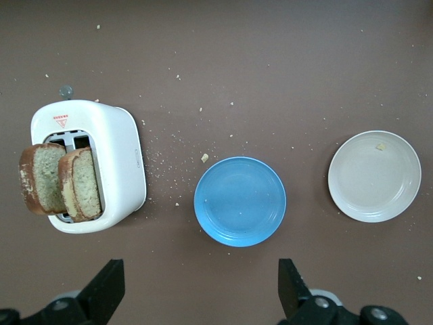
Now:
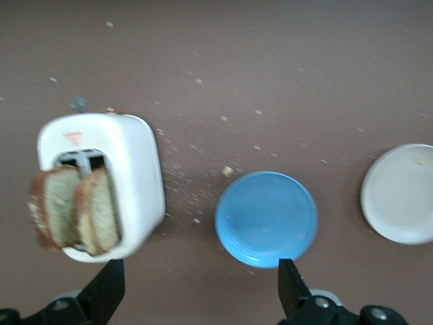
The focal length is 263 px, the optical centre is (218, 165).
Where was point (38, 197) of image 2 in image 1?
[27, 164]
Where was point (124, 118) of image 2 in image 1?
[108, 106]
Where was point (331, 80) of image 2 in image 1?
[296, 74]
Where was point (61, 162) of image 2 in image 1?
[51, 141]
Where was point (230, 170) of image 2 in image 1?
[207, 156]
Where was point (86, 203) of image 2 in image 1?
[69, 171]
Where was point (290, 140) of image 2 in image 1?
[261, 128]
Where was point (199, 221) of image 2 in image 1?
[179, 205]
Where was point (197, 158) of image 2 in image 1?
[177, 146]
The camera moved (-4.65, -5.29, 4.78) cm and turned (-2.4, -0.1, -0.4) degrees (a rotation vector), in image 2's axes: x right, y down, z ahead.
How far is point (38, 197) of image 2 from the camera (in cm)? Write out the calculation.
Same point in image 1: (27, 164)
Lens distortion: small
Without the rotation = (27, 164) rotated by (2.4, 0.1, 0.4) degrees = (28, 152)
Shift in y = 152 − 197 = -45 px
Pixels from centre = 152 − 165 = -13 px
Depth = (focal length × move down − pixels from centre × move ahead) ÷ shift = (263 × (-5.29) − (-13) × 4.78) ÷ (-45) = (-1391.27 − (-62.14)) ÷ (-45) = -1329.13 ÷ (-45) = 29.5 cm
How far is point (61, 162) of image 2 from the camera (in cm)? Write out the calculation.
Same point in image 1: (51, 141)
Lens distortion: small
Without the rotation = (51, 141) rotated by (2.4, 0.1, 0.4) degrees = (51, 129)
Shift in y = 129 − 162 = -33 px
Pixels from centre = 129 − 165 = -36 px
Depth = (focal length × move down − pixels from centre × move ahead) ÷ shift = (263 × (-5.29) − (-36) × 4.78) ÷ (-33) = (-1391.27 − (-172.08)) ÷ (-33) = -1219.19 ÷ (-33) = 36.9 cm
